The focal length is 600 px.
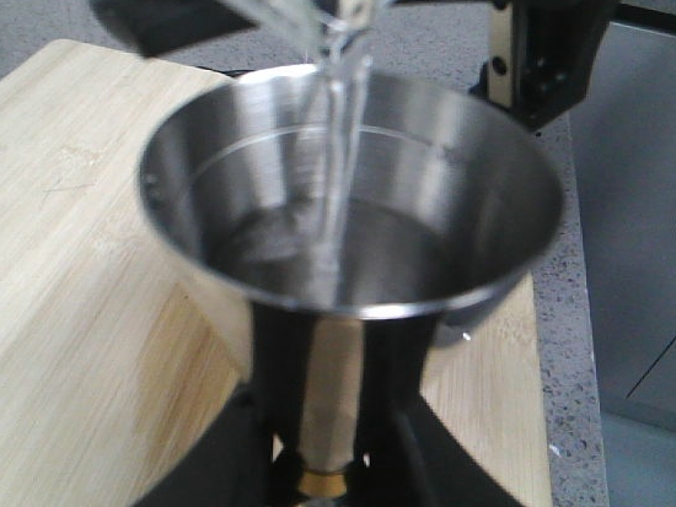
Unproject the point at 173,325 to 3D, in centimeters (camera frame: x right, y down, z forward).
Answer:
(-5.9, 2.6, 21.8)

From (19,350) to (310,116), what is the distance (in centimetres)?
14.5

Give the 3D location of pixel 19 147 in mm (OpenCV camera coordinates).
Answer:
(-147, -49, 278)

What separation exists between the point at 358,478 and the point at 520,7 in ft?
0.32

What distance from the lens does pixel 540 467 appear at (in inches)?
7.83

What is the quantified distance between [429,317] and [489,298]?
0.49 inches

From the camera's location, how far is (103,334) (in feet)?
0.69

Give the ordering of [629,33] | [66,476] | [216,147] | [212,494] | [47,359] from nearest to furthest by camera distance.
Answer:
[212,494]
[216,147]
[66,476]
[47,359]
[629,33]

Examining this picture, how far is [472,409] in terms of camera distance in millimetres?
210

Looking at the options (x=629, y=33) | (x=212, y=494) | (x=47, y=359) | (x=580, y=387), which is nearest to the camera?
(x=212, y=494)

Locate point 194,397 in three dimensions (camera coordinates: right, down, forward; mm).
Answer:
(-47, 47, 199)

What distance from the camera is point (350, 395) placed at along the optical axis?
0.273 ft

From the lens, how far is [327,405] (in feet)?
0.28

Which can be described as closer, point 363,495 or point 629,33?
point 363,495

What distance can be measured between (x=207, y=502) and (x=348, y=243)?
0.07 m

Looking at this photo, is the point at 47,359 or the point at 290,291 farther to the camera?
the point at 47,359

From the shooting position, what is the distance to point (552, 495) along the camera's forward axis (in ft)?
0.69

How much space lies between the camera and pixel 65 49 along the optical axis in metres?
0.35

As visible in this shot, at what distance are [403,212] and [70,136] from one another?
21.7cm

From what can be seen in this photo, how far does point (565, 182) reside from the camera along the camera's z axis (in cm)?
35.3

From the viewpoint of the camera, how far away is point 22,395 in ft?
0.63
